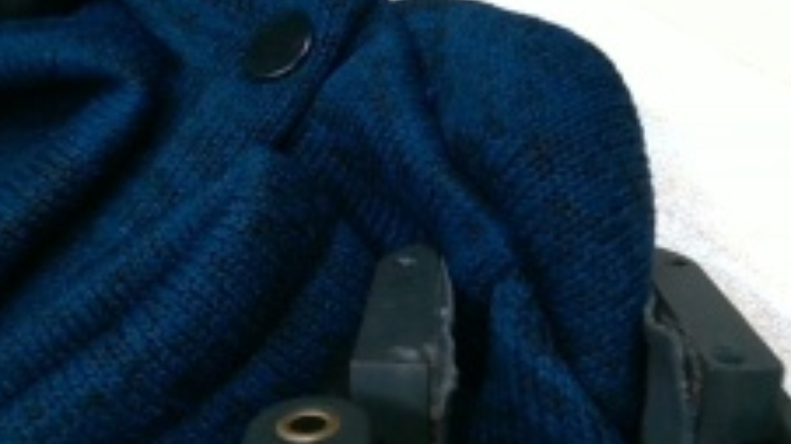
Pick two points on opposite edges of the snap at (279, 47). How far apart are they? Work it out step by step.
Physical span ≈ 1.1 cm
Edge pixels: (251, 76), (305, 21)
Span in the image = sqrt((305 - 251)^2 + (76 - 21)^2) = 77 px
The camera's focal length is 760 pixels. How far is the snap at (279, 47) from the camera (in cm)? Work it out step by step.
Distance from the camera = focal length * physical span / span in the image = 760 * 1.1 / 77 = 10.9 cm
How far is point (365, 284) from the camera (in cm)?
9.5
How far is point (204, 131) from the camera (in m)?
0.096
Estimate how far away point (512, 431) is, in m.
0.081
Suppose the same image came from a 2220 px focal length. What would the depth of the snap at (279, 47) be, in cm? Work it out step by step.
Distance from the camera = focal length * physical span / span in the image = 2220 * 1.1 / 77 = 31.7 cm
